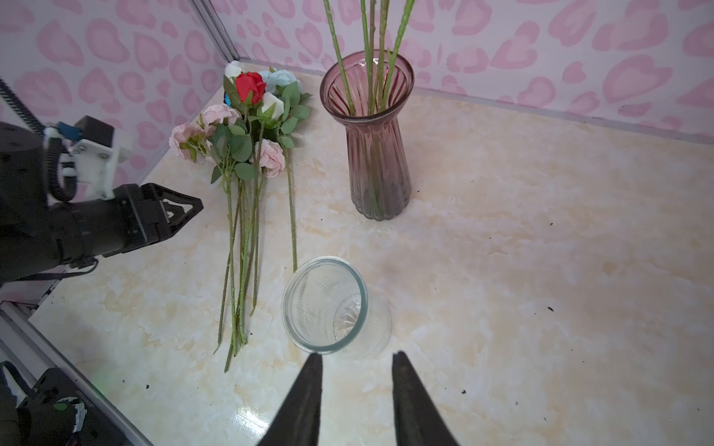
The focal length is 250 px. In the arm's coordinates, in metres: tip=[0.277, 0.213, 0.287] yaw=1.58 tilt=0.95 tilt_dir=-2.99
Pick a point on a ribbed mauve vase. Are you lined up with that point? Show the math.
Ribbed mauve vase: at (376, 154)
Spot straight below the gripper: (390, 362)
Gap right in the picture ≈ 0.006 m (as if seen from straight overhead; perspective puts the point's pixel left of the landing spot)
Gap up in the picture ≈ 0.205 m
Picture right, in the arm's axes = (cos(yaw), sin(yaw)) = (cos(1.58), sin(1.58)) = (-0.009, 1.000)
Picture up, in the arm's axes = (-sin(yaw), cos(yaw)) = (-1.000, -0.009)
Move = gap right × picture right + gap up × picture up = 0.006 × (-0.009, 1.000) + 0.205 × (-1.000, -0.009) = (-0.205, 0.004) m
New position = tip + move = (0.277, 0.213) + (-0.205, 0.004) = (0.072, 0.217) m
Length of the move = √((-0.205)² + 0.004²) = 0.205 m
Lined up (within 0.02 m)? 0.205 ≥ 0.02, so no
